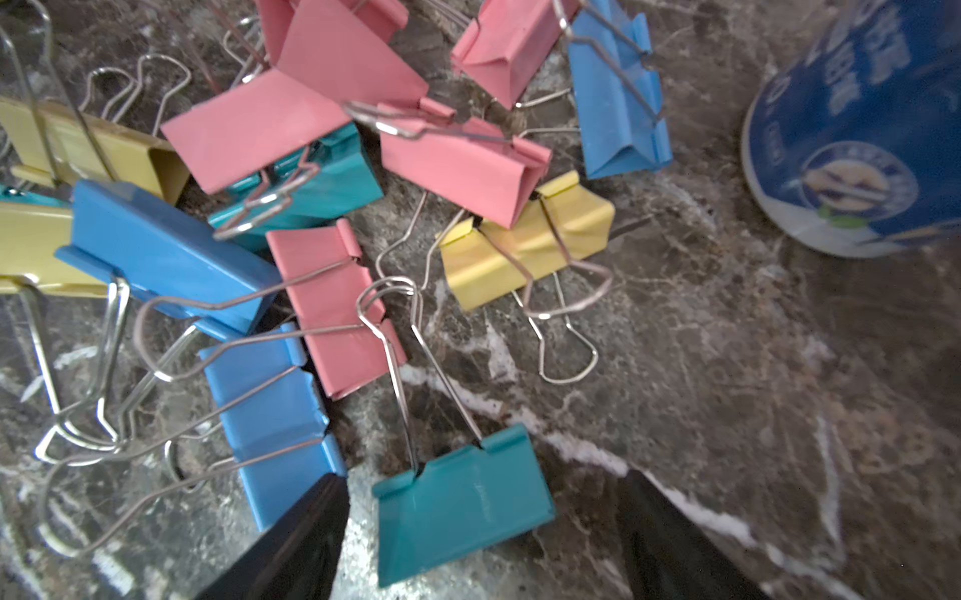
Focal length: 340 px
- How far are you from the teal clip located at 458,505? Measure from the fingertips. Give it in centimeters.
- 0.7 centimeters
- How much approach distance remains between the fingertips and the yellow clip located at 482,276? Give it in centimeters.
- 3.0 centimeters
